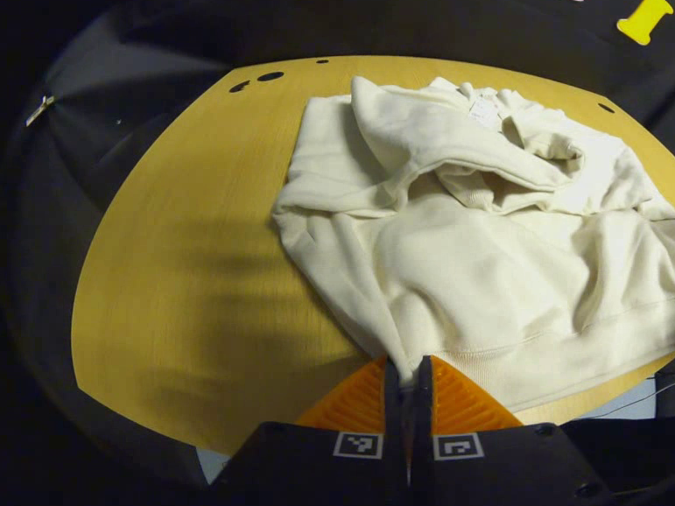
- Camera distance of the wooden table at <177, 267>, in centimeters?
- 23.0 centimetres.
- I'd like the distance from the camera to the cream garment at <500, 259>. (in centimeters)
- 17.4 centimetres.
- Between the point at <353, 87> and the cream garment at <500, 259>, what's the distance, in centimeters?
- 25.9 centimetres.
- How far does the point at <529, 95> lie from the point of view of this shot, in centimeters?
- 37.5 centimetres.
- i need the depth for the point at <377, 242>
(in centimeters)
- 20.6 centimetres.
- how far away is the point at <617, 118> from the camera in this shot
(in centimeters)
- 34.1 centimetres.
